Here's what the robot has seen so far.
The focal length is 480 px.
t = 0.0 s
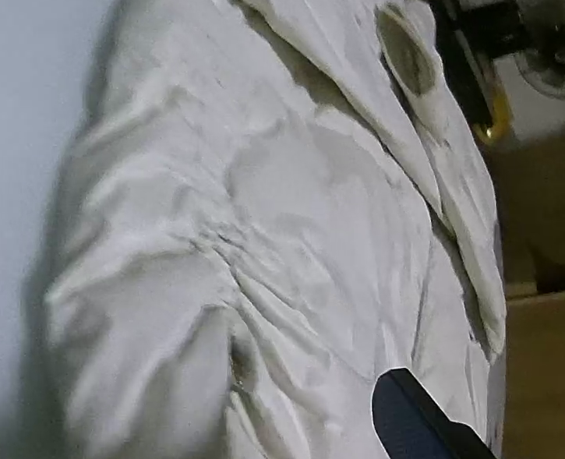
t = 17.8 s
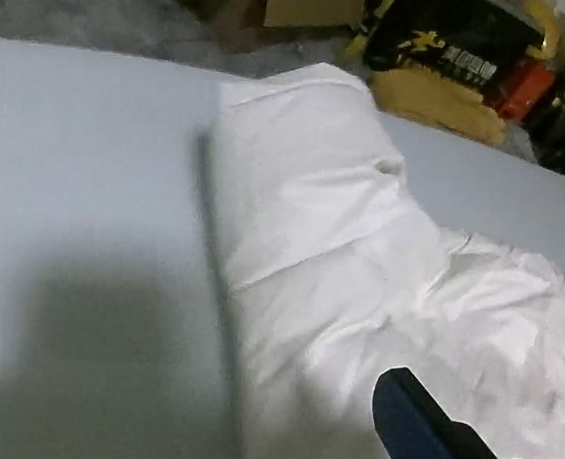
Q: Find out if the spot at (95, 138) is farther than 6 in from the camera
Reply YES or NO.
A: YES
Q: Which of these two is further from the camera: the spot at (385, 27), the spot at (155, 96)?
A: the spot at (385, 27)
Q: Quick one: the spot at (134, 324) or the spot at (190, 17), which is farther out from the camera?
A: the spot at (190, 17)
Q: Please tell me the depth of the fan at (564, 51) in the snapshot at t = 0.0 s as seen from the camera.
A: around 67 in
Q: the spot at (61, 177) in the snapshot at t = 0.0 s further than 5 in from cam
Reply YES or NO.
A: YES
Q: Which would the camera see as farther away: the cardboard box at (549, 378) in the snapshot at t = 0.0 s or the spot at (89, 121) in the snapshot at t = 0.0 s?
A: the cardboard box at (549, 378) in the snapshot at t = 0.0 s
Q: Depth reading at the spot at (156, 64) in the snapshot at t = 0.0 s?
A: around 8 in
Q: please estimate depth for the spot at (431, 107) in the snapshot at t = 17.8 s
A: around 50 in
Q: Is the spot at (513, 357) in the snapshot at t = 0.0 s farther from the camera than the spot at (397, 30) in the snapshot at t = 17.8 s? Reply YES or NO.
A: YES
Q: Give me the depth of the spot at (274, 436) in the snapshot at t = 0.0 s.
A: around 7 in
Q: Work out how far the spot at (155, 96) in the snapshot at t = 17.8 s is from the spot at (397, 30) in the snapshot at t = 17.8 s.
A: around 45 in
